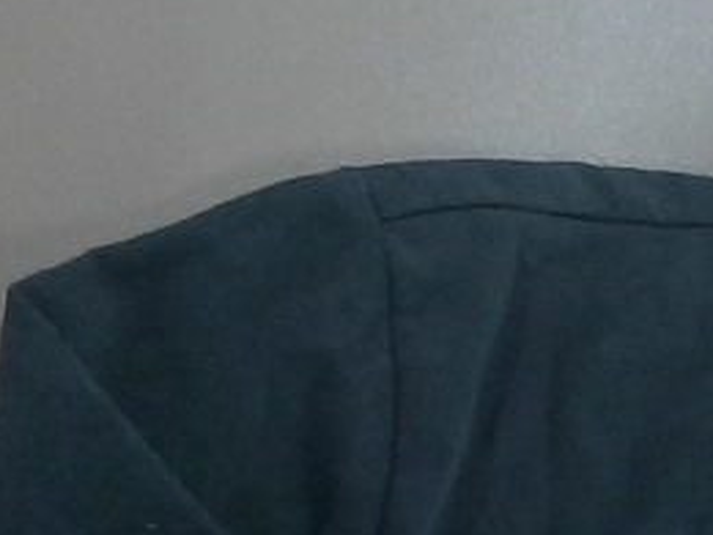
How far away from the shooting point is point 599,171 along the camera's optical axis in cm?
28.2

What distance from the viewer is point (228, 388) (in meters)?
0.236

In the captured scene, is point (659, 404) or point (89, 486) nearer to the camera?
point (89, 486)

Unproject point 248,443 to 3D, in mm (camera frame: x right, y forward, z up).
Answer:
(-20, 234, -32)

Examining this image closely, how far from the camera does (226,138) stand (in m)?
0.261

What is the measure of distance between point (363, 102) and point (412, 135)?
12mm

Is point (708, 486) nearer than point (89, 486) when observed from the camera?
No

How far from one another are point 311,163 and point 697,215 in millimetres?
88

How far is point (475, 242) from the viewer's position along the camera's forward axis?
10.30 inches

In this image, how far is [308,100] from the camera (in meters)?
0.270

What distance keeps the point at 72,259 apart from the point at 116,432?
1.33 inches

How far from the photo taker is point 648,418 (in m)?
0.263

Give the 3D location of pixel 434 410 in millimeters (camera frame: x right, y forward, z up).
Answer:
(15, 245, -27)

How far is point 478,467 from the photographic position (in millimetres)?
246

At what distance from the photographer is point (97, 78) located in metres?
0.257

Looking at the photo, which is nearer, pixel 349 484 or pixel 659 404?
pixel 349 484

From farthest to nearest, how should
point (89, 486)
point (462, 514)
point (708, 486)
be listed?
point (708, 486) → point (462, 514) → point (89, 486)

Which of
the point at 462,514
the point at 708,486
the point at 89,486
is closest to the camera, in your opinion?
the point at 89,486

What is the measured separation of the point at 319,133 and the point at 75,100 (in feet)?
0.160

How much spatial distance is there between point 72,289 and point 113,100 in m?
0.043

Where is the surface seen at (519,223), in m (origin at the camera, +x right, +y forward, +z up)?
(0.034, 0.268, 0.009)

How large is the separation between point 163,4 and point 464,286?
83mm

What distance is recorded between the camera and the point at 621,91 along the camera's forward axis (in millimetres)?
298
